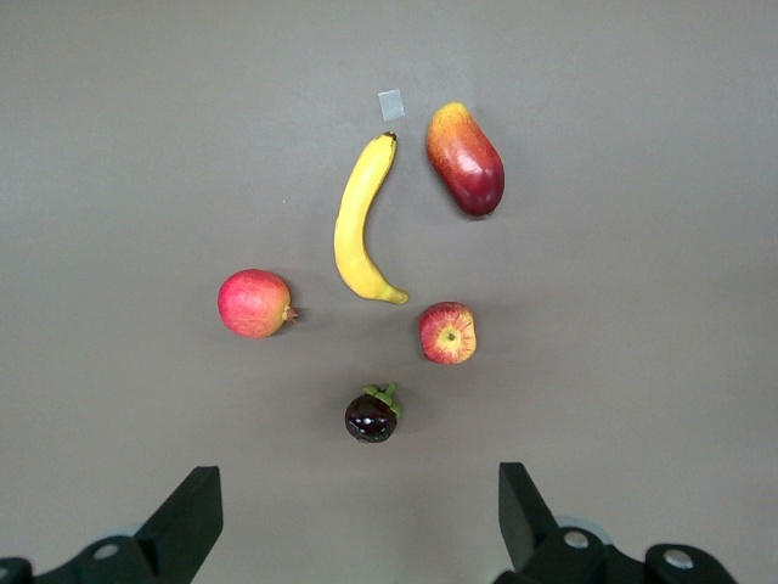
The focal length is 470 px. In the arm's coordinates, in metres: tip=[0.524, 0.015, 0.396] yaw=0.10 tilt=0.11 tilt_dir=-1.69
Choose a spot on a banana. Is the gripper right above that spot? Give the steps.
Banana: pixel (360, 274)
Where the gripper would land: (392, 282)
Gap right in the picture ≈ -0.034 m
Gap up in the picture ≈ 0.014 m
Picture right, in the arm's axes = (cos(yaw), sin(yaw)) = (cos(0.10), sin(0.10)) = (0.995, 0.100)
Picture up, in the arm's axes = (-sin(yaw), cos(yaw)) = (-0.100, 0.995)
Move = gap right * picture right + gap up * picture up = -0.034 * (0.995, 0.100) + 0.014 * (-0.100, 0.995) = (-0.035, 0.011) m
New position = tip + move = (0.524, 0.015) + (-0.035, 0.011) = (0.489, 0.026) m
Length of the move = sqrt((-0.035)^2 + 0.011^2) = 0.037 m
Lined up (within 0.02 m)? 0.037 >= 0.02, so no
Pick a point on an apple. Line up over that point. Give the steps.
Apple: pixel (446, 323)
Where the gripper would land: (392, 282)
Gap right in the picture ≈ 0.060 m
Gap up in the picture ≈ -0.036 m
Picture right, in the arm's axes = (cos(yaw), sin(yaw)) = (cos(0.10), sin(0.10)) = (0.995, 0.100)
Picture up, in the arm's axes = (-sin(yaw), cos(yaw)) = (-0.100, 0.995)
Move = gap right * picture right + gap up * picture up = 0.060 * (0.995, 0.100) + (-0.036) * (-0.100, 0.995) = (0.063, -0.030) m
New position = tip + move = (0.524, 0.015) + (0.063, -0.030) = (0.587, -0.015) m
Length of the move = sqrt(0.063^2 + (-0.030)^2) = 0.070 m
Already lined up (within 0.02 m)? 0.070 >= 0.02, so no
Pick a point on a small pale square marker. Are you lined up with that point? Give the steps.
Small pale square marker: pixel (393, 110)
Where the gripper would land: (392, 282)
Gap right in the picture ≈ 0.006 m
Gap up in the picture ≈ 0.193 m
Picture right, in the arm's axes = (cos(yaw), sin(yaw)) = (cos(0.10), sin(0.10)) = (0.995, 0.100)
Picture up, in the arm's axes = (-sin(yaw), cos(yaw)) = (-0.100, 0.995)
Move = gap right * picture right + gap up * picture up = 0.006 * (0.995, 0.100) + 0.193 * (-0.100, 0.995) = (-0.013, 0.193) m
New position = tip + move = (0.524, 0.015) + (-0.013, 0.193) = (0.511, 0.208) m
Length of the move = sqrt((-0.013)^2 + 0.193^2) = 0.193 m
Lined up (within 0.02 m)? 0.193 >= 0.02, so no
